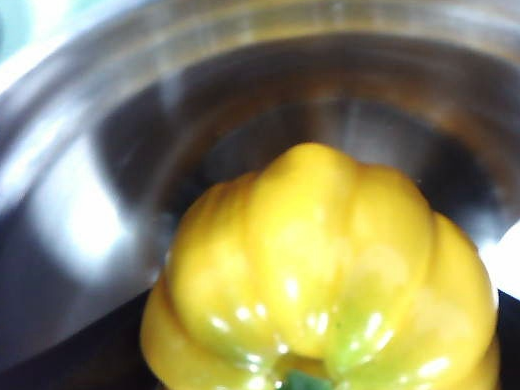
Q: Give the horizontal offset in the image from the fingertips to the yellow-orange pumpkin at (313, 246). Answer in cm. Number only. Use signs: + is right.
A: -0.2
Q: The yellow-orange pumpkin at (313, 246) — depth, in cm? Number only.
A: 7.2
